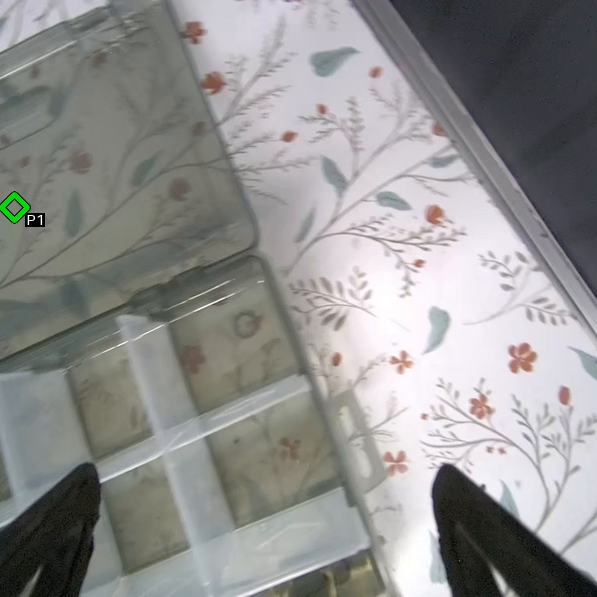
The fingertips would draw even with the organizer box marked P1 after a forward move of 18 centimetres.
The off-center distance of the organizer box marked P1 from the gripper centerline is 17 centimetres left.
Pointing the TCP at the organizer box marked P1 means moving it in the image up.
